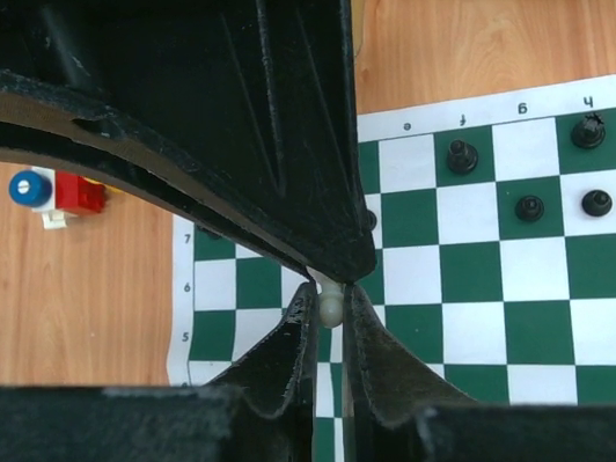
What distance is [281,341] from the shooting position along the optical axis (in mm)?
100

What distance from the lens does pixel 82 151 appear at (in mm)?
122

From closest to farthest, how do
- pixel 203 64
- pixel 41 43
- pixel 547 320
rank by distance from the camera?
pixel 41 43 < pixel 203 64 < pixel 547 320

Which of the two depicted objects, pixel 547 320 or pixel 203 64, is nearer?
pixel 203 64

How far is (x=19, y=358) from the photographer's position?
44.9cm

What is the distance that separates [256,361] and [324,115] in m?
0.069

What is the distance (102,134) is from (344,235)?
6.4 cm

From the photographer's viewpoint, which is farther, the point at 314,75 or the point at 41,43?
the point at 314,75

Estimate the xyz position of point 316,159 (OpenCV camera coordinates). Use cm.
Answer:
(0.2, -1.9, 13.0)

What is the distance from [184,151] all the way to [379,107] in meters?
0.256

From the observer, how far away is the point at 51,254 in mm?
448

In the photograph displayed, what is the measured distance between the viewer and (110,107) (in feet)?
0.318

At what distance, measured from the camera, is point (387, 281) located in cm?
32.5

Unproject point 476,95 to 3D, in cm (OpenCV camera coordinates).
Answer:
(10.9, -8.8, 31.8)

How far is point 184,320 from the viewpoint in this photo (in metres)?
0.383

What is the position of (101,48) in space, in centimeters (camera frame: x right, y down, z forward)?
(-4.0, -3.6, 10.0)

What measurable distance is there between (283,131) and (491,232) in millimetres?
216

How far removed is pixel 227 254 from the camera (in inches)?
14.84

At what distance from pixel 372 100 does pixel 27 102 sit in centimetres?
28.2

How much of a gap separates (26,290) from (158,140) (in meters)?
0.422

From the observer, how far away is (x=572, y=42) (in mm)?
299

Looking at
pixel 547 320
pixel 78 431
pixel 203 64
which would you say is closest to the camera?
pixel 78 431

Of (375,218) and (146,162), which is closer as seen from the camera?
(146,162)
